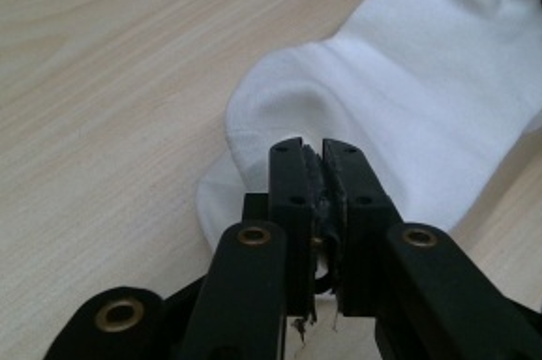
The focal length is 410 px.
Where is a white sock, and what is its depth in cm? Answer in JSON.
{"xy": [451, 64], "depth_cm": 15.7}
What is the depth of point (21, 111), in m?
0.16
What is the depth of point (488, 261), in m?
0.15
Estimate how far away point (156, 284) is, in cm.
13.6
